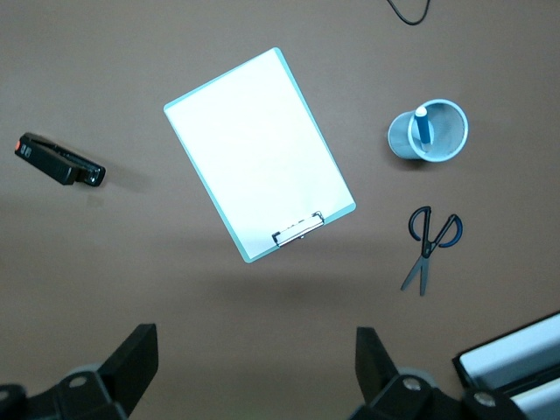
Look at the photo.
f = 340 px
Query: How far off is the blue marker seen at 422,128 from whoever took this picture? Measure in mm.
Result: Roughly 507 millimeters.
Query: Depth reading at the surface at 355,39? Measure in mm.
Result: Roughly 570 millimeters.
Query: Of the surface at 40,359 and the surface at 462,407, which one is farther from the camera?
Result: The surface at 40,359.
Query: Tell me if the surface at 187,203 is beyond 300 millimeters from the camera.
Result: Yep.
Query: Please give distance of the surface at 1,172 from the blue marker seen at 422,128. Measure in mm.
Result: Roughly 709 millimeters.
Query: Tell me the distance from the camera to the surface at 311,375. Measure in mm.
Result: Roughly 635 millimeters.
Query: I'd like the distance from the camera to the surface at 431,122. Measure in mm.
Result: Roughly 563 millimeters.
